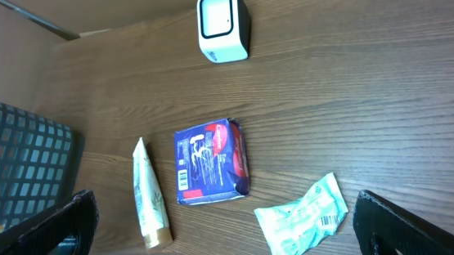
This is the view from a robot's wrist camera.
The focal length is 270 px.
<question>Swiping on a touchscreen showing this image from the white tube straight over to the green packet near (298, 222), would the swipe go left or right?</question>
<answer>right</answer>
<question>Pushing it toward the image centre, which direction does the white tube go: right or left?</question>
<answer>right</answer>
<question>A tool is carried from the green packet near (298, 222) straight over to the white barcode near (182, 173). Does it head right or left in the picture?</question>
<answer>left</answer>
<question>Which side of the photo, top or bottom, should a crop start from so that the green packet near (298, 222) disappears before the white barcode?</question>
<answer>bottom</answer>
<question>If grasping right here misses the white barcode, was the gripper too far to the left or right in the camera view?</question>
<answer>right</answer>
